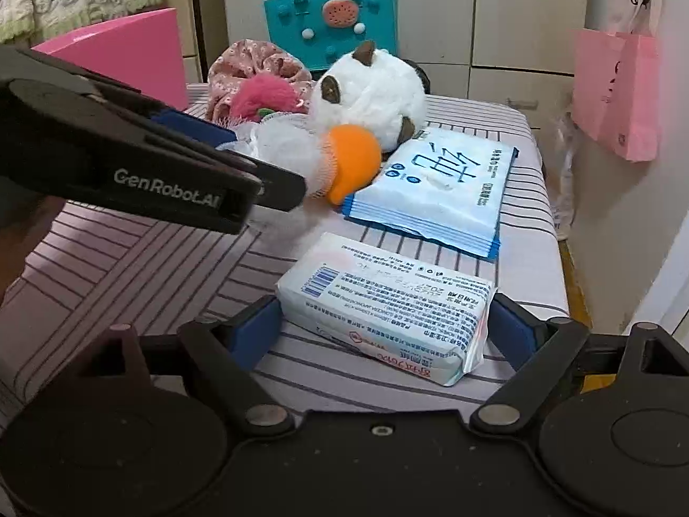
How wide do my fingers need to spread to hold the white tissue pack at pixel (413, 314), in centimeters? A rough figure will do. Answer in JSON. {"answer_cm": 4}
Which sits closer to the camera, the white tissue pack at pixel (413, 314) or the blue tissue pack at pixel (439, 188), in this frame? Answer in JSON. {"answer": "white tissue pack"}
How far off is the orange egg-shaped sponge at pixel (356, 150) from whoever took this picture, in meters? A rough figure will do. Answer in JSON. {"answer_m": 0.22}
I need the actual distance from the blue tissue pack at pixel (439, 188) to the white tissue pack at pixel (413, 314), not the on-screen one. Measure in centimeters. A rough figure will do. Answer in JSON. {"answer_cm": 10}
